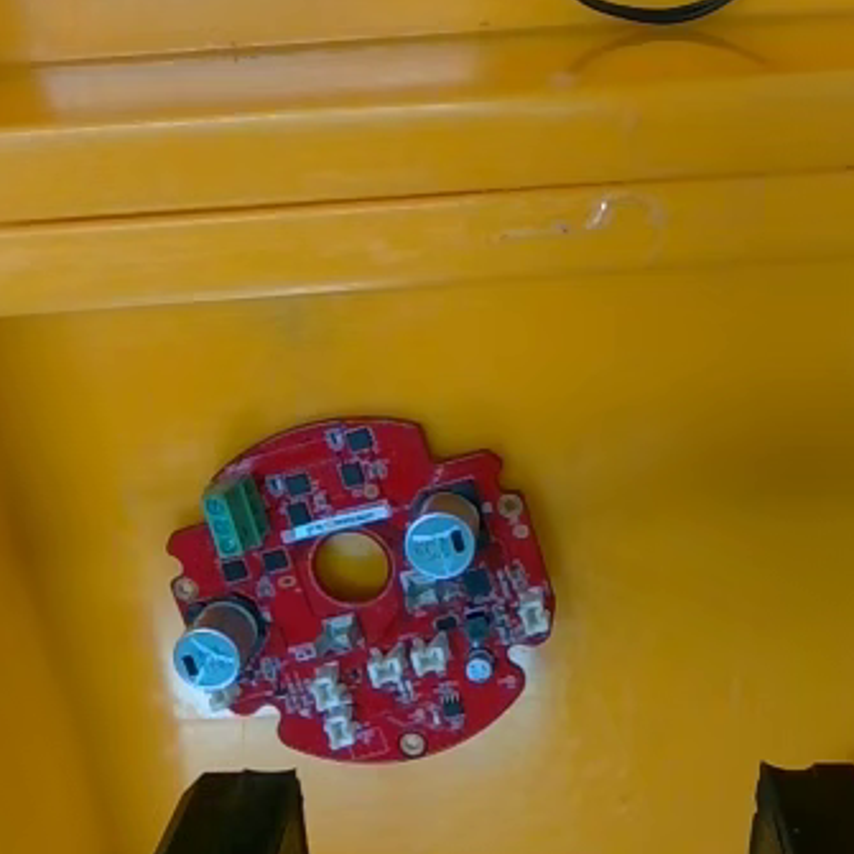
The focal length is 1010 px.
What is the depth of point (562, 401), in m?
0.24
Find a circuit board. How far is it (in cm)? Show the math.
Location: (432, 661)
Edges: (172, 590), (549, 590)
Size in pixels = 549 - 172 = 377 px
Real size ≈ 9.4 cm
Depth = focal length * real size / size in pixels = 1010 * 9.4 / 377 = 25.2 cm
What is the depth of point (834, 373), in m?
0.24
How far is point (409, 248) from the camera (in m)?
0.16
